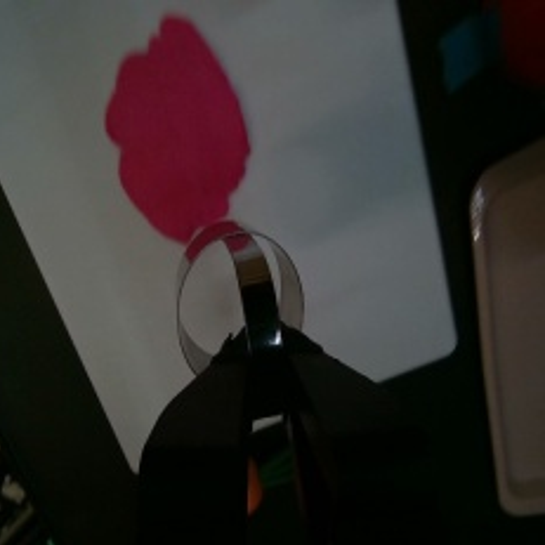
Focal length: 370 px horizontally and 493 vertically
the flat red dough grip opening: 3.3 inches
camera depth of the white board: 9.5 inches
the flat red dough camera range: 9.4 inches
